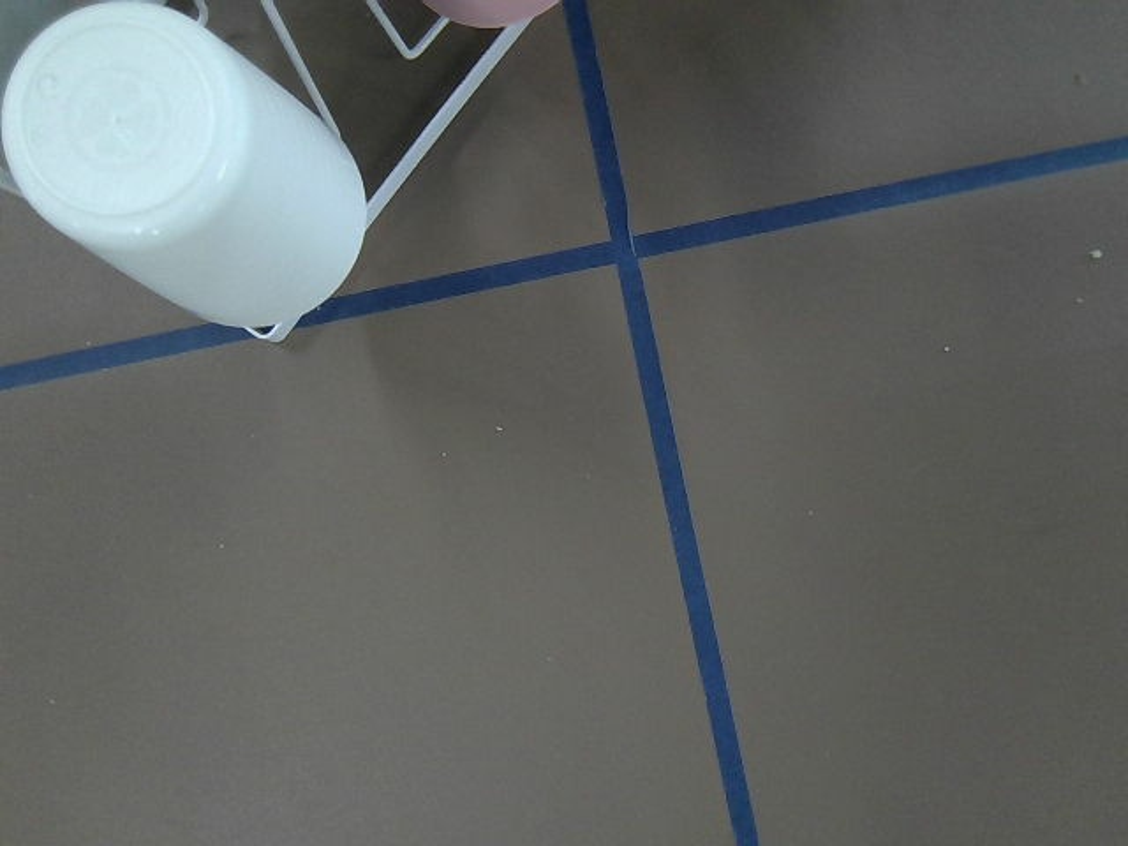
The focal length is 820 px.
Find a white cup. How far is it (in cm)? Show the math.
Position in the image: (154, 145)
Edge pixels: (117, 266), (250, 64)
Size in the image = √((250 - 117)² + (266 - 64)²) = 242 px
Actual size ≈ 5.8 cm
Distance = focal length × actual size / size in the image = 820 × 5.8 / 242 = 19.7 cm
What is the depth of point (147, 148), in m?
0.183
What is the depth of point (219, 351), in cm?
34.5
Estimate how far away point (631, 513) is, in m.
0.346
